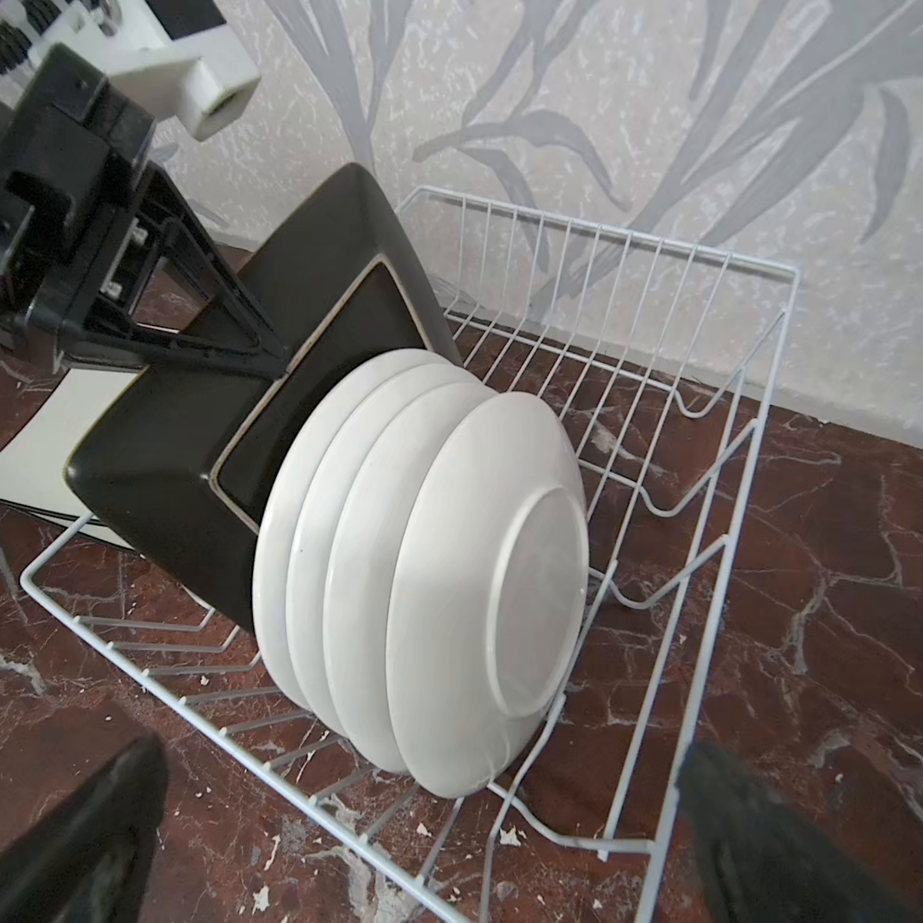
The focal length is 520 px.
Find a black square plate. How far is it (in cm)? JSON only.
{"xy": [174, 471], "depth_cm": 19.2}
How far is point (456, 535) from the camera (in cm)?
21.9
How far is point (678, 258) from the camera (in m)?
0.469
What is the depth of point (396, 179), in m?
0.553
